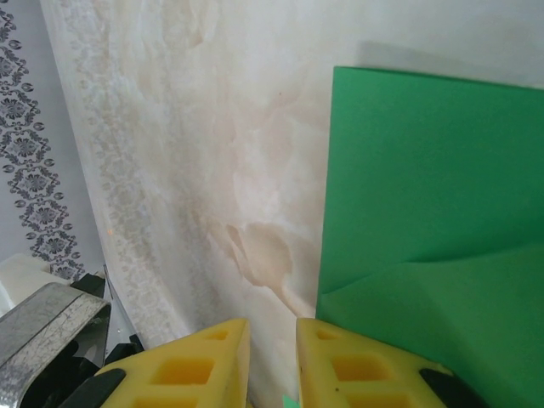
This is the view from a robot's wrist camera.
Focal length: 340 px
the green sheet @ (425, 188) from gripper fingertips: 59 mm.
